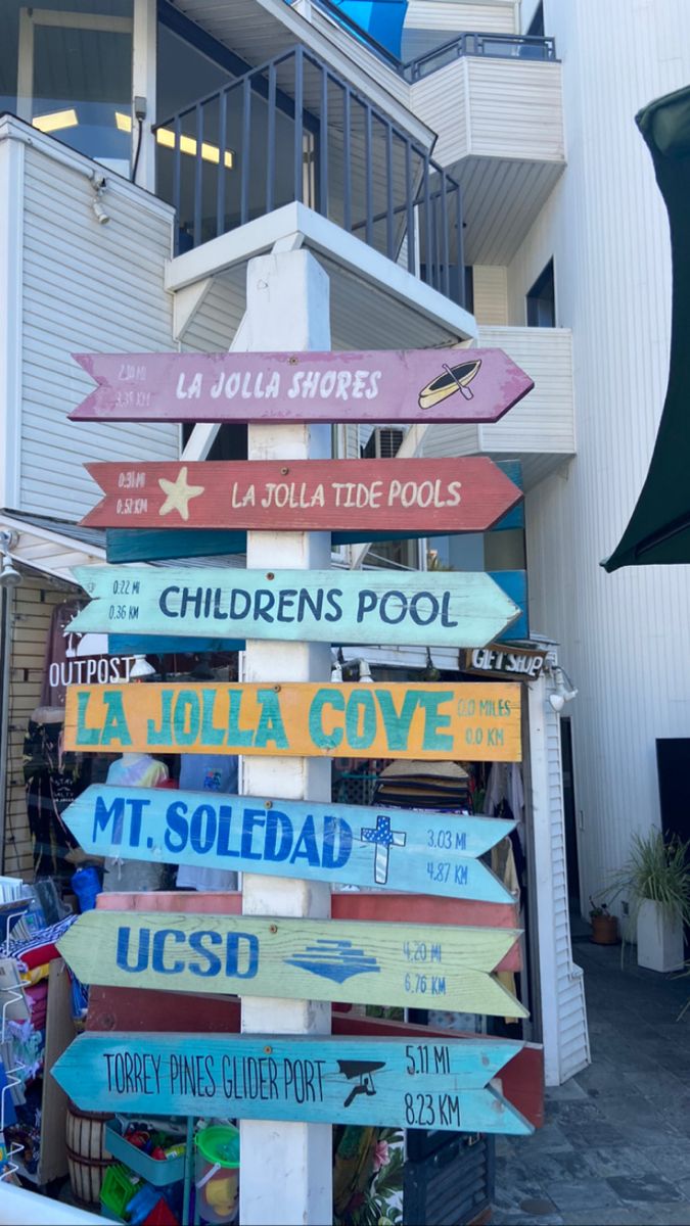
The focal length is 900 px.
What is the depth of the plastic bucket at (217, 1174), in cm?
340.8
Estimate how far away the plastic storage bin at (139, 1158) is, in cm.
368.4
